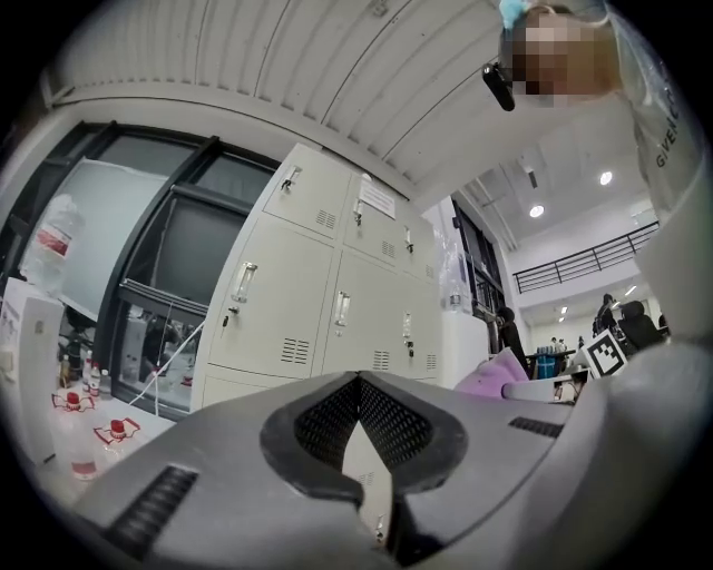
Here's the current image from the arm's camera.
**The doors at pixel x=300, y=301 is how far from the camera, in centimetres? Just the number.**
46.5

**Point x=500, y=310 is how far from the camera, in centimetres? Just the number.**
123.5

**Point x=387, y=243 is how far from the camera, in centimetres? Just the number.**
72.5

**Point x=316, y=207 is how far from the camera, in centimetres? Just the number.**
58.0

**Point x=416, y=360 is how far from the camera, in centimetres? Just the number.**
63.3

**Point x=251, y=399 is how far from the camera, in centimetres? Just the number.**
6.0

